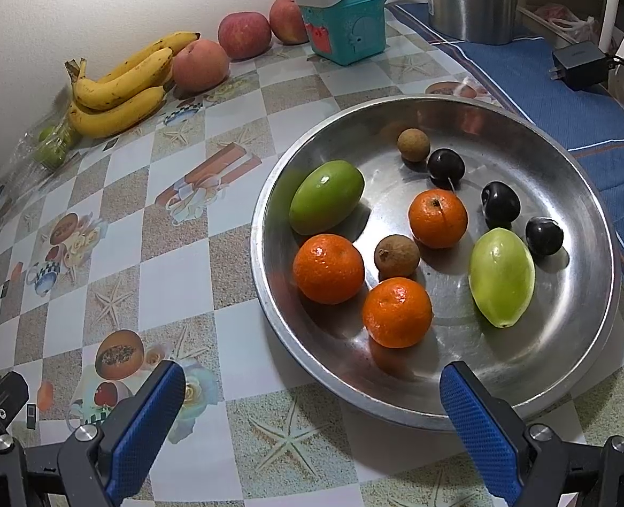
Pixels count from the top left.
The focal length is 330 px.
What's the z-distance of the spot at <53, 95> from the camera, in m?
0.399 m
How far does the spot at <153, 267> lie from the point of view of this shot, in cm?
23.9 cm
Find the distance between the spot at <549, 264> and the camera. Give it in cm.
17.3 cm
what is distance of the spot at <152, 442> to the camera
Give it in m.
0.075 m
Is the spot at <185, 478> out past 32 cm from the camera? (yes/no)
no
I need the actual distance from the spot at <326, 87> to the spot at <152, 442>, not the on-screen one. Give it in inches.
13.0 in
